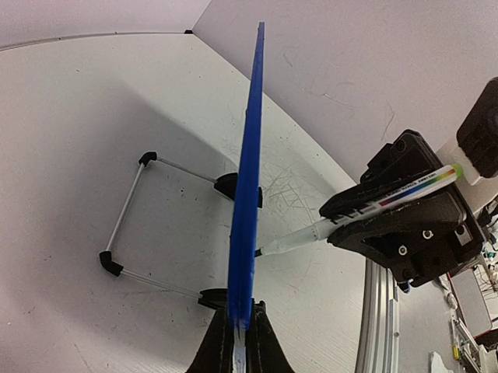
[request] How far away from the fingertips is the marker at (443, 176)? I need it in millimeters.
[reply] 129mm
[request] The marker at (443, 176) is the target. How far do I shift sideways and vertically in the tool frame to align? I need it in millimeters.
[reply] 114mm right, 38mm up
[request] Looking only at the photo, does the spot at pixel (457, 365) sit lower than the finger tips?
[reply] yes
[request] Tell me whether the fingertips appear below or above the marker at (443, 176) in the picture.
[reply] below
